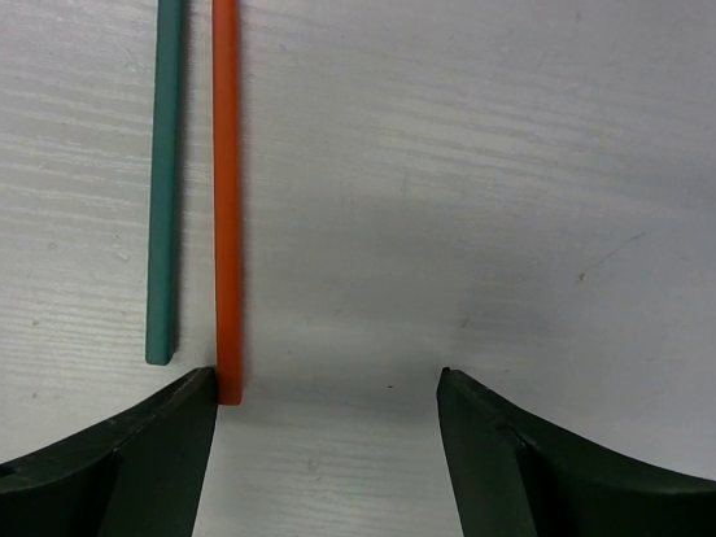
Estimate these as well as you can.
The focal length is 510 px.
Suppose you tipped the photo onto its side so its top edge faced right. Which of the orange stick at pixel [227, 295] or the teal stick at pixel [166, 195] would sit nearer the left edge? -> the orange stick
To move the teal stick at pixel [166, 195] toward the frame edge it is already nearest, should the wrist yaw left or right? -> right
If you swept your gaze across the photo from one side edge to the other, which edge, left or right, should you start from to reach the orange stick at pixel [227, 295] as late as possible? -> right
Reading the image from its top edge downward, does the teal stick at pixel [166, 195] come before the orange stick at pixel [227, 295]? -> yes
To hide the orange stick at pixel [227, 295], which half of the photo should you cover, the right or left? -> left
